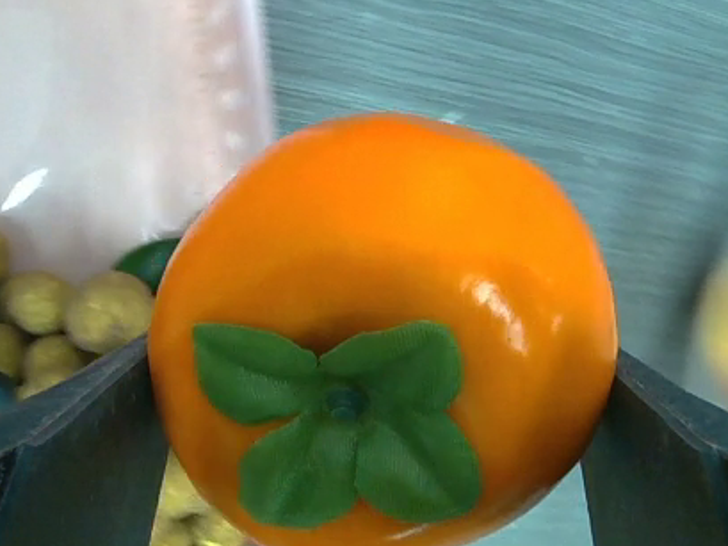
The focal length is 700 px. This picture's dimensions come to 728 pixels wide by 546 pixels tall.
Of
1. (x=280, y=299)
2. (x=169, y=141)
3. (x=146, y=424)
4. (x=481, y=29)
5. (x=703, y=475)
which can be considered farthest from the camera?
(x=481, y=29)

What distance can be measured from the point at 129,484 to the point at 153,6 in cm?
21.2

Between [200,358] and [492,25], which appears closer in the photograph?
[200,358]

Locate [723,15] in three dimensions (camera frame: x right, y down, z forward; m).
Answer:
(0.182, -0.131, 0.346)

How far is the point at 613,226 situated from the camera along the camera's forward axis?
0.353 meters

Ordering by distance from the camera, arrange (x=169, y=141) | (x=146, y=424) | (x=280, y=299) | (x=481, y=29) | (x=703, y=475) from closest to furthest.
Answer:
(x=703, y=475), (x=280, y=299), (x=146, y=424), (x=169, y=141), (x=481, y=29)

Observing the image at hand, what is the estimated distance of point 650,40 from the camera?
0.337 metres

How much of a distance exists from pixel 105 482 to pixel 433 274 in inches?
2.37

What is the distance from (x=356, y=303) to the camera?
103mm

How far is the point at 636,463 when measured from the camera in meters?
0.105

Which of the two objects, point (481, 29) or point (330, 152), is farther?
point (481, 29)

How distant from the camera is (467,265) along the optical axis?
101 mm

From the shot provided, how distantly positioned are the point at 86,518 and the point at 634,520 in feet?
0.269

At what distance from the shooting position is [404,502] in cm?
11.1

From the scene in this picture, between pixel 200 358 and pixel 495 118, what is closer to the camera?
pixel 200 358

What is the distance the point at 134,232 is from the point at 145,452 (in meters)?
0.175

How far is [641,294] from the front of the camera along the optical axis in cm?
36.6

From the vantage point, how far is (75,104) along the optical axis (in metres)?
0.271

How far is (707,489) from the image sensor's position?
0.082 m

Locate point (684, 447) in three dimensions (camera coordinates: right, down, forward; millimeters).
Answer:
(41, 23, 89)

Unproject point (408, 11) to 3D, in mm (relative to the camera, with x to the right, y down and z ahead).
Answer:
(19, -114, 301)

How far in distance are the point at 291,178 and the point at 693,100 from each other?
0.314 m
